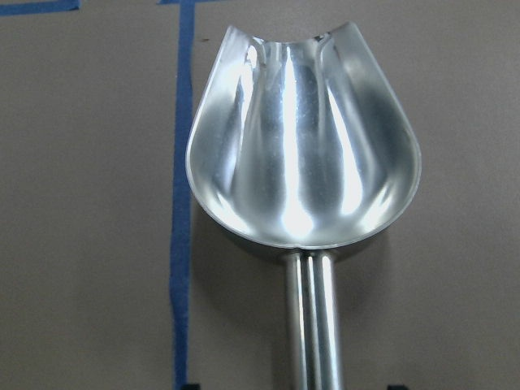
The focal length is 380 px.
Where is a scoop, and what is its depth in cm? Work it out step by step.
Location: (304, 153)
Opposite edges: (232, 235), (416, 139)
Apparent size = √((416 − 232)² + (235 − 139)²) = 208 px
Physical size ≈ 9.9 cm
Distance from the camera = focal length × physical size ÷ apparent size = 380 × 9.9 ÷ 208 = 18.1 cm
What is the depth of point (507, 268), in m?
0.182
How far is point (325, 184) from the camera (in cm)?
18.7
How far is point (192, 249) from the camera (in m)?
0.189
